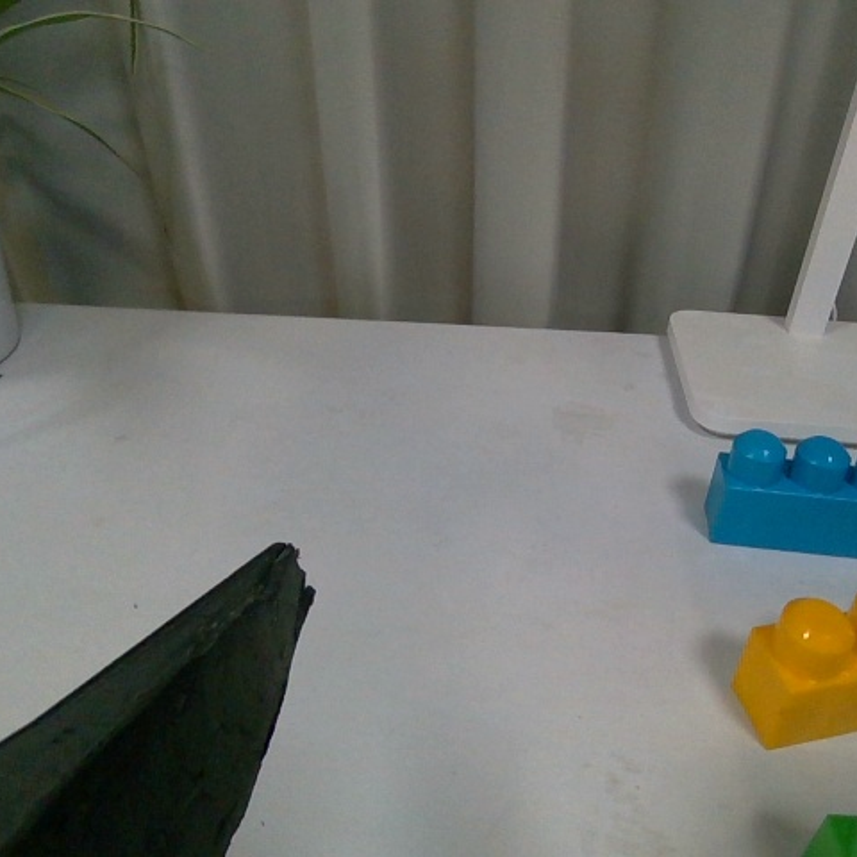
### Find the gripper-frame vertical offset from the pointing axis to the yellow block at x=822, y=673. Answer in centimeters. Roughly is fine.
down by 13 centimeters

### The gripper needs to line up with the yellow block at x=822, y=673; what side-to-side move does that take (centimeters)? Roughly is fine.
right by 10 centimeters

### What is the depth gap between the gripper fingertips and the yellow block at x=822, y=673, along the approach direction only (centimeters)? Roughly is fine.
approximately 10 centimeters

